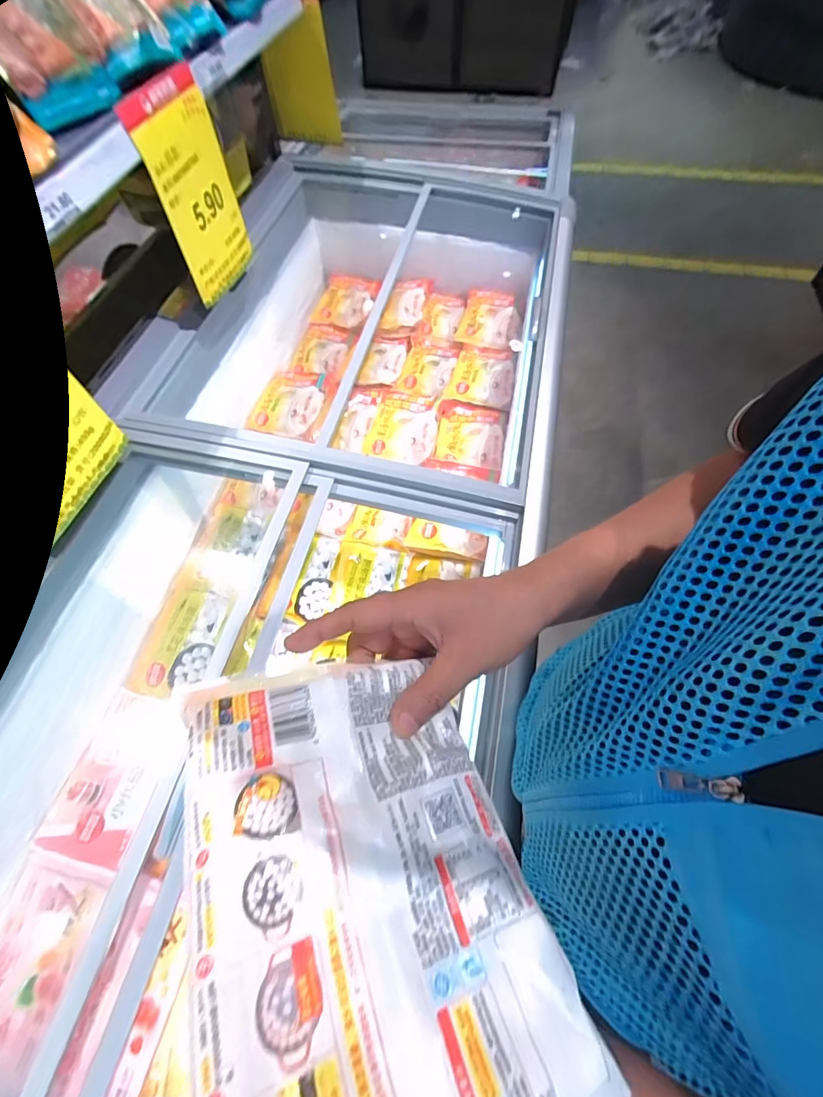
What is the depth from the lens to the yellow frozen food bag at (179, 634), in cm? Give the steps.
Opposite edges: (201, 587), (157, 698)
Actual size across the line of sight ≈ 23.7 cm
Apparent size = √((201 - 157)² + (698 - 587)²) = 119 px
Focal length ≈ 430 px
Distance = focal length × actual size / apparent size = 430 × 23.7 / 119 = 85.6 cm
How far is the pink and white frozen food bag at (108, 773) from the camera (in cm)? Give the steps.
Opposite edges: (168, 699), (75, 867)
Actual size across the line of sight ≈ 33.6 cm
Apparent size = √((168 - 75)² + (867 - 699)²) = 192 px
Distance = focal length × actual size / apparent size = 430 × 33.6 / 192 = 75.2 cm
